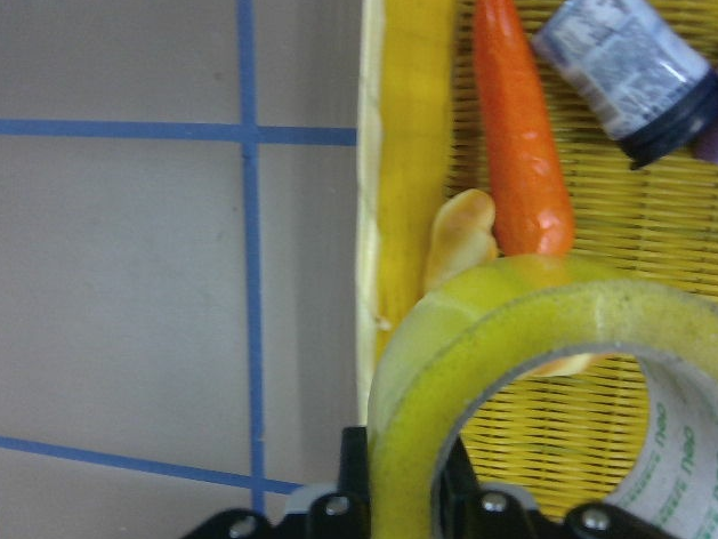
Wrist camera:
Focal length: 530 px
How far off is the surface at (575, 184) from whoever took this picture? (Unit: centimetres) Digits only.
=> 29.1
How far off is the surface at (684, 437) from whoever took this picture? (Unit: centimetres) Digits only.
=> 16.7
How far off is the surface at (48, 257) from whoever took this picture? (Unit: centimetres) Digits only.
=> 38.2
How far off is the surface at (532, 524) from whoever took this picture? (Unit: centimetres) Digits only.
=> 10.7
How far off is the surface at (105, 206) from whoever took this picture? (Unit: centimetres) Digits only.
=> 36.2
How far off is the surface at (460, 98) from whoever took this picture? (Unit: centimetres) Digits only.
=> 28.7
